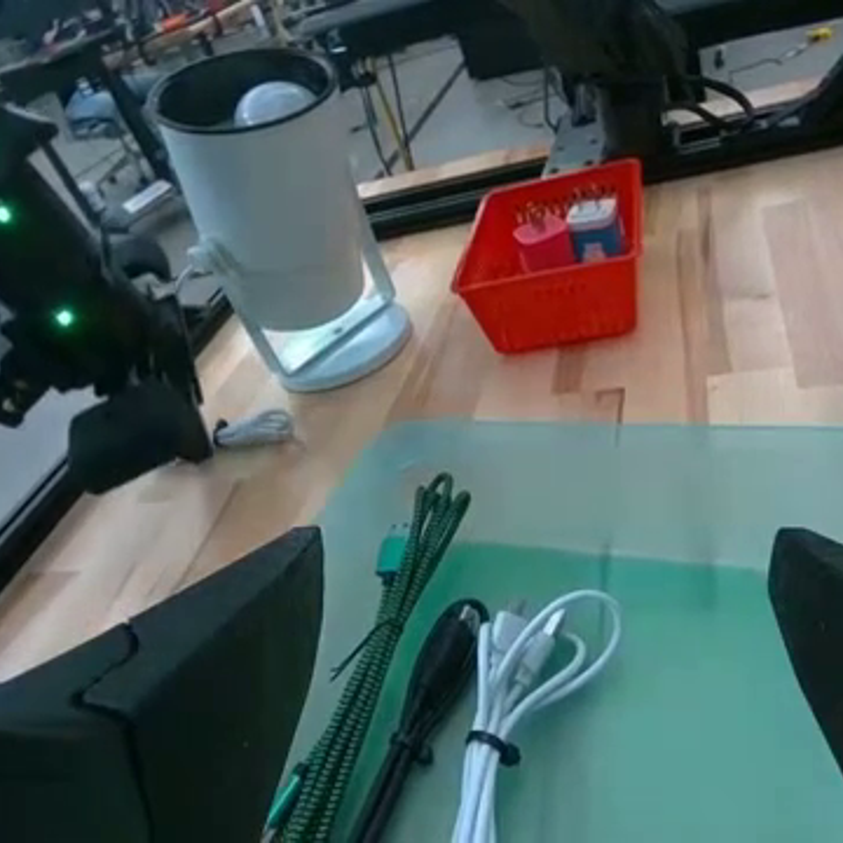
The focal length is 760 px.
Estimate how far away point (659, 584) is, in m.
0.307
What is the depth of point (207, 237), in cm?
46.1
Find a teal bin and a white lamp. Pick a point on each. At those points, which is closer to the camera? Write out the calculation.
Teal bin: pixel (640, 513), depth ~ 34.1 cm
White lamp: pixel (244, 106), depth ~ 44.1 cm
Compare the depths: 34.1 < 44.1
Closer: teal bin
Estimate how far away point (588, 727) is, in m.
0.268
